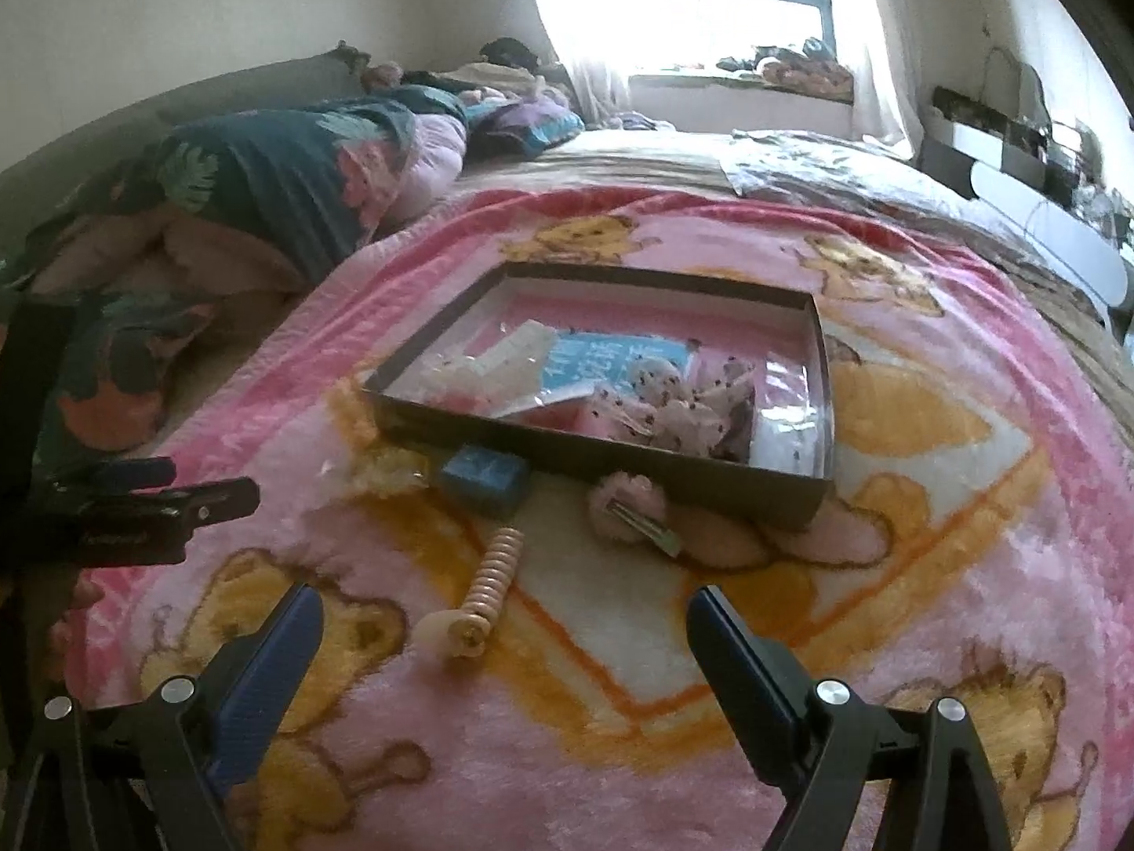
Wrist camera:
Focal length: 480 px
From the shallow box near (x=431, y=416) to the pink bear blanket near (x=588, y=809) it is 23.6 centimetres.
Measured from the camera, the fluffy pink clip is 23.1 centimetres away.
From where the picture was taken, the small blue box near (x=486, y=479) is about 26.0 centimetres away.
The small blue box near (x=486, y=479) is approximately 5.1 centimetres in width.
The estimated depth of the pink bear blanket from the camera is 14.6 centimetres.
